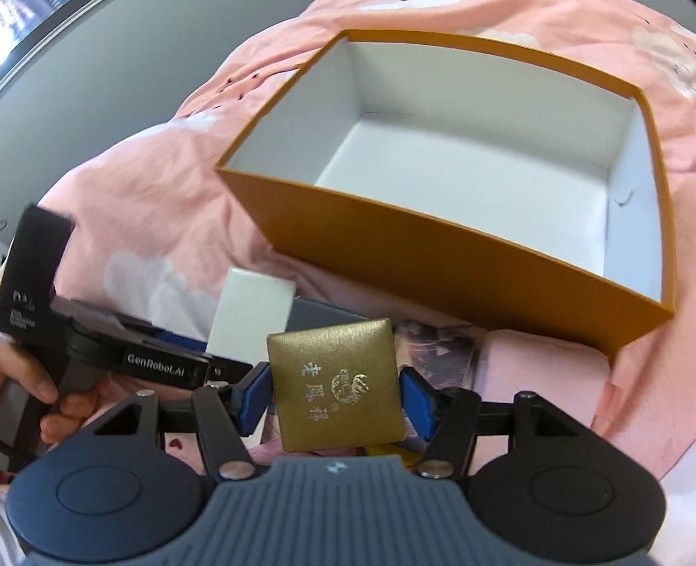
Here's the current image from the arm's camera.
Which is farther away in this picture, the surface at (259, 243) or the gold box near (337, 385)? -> I'd go with the surface at (259, 243).
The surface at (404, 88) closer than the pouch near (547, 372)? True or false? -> False.
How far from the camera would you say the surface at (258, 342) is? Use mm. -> The depth is 256 mm.
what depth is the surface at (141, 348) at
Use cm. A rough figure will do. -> Around 16 cm.
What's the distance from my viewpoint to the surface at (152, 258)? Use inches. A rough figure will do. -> I'd estimate 11 in.
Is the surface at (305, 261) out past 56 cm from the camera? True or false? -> False.
